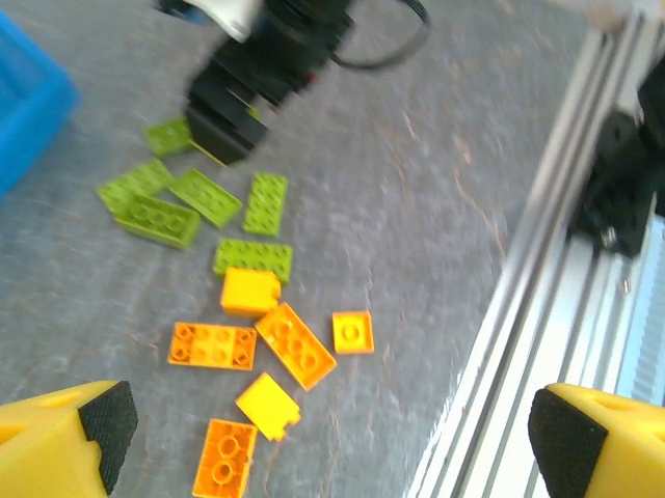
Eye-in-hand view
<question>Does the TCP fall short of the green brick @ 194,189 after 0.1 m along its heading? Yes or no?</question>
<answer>yes</answer>
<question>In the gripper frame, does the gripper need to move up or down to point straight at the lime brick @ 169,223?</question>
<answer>down</answer>
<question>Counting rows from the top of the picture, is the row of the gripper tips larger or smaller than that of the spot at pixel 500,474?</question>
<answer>smaller</answer>
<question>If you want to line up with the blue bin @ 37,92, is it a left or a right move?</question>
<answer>left</answer>
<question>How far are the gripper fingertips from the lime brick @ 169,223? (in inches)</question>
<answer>12.1 in</answer>
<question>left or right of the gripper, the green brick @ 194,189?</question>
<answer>left</answer>
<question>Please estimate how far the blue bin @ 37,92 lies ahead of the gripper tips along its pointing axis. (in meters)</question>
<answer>0.313 m</answer>
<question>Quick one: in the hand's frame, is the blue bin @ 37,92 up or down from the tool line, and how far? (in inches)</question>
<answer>1.6 in up</answer>
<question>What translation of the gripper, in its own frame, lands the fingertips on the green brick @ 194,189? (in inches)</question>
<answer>5.2 in left; 1.8 in down; 12.0 in forward</answer>
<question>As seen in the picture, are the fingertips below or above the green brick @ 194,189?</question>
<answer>below</answer>
